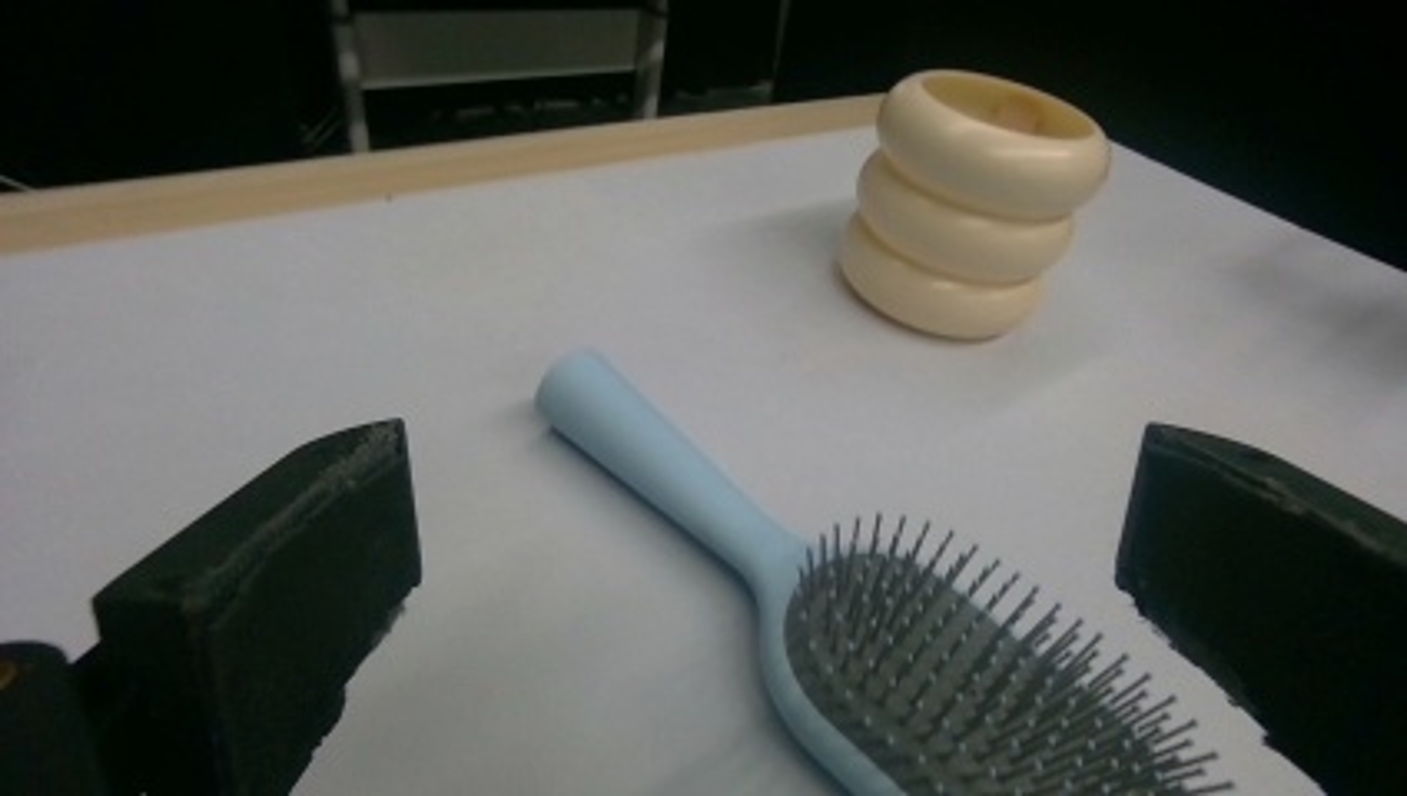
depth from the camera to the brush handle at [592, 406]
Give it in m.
approx. 0.242 m
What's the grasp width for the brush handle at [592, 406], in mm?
approx. 23 mm
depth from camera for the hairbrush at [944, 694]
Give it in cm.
approx. 17.8 cm
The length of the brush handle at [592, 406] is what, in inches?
approx. 4.0 in
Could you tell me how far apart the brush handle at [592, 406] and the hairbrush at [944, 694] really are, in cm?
approx. 13.6 cm
